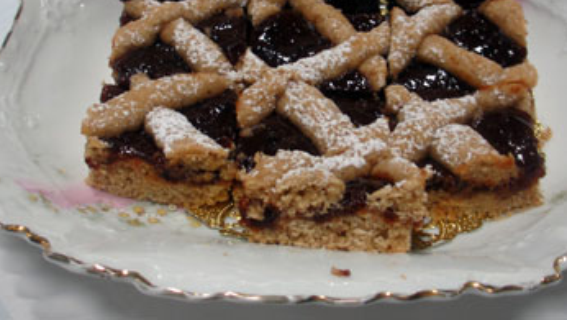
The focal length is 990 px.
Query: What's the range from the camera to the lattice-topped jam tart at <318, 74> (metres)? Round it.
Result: 0.41
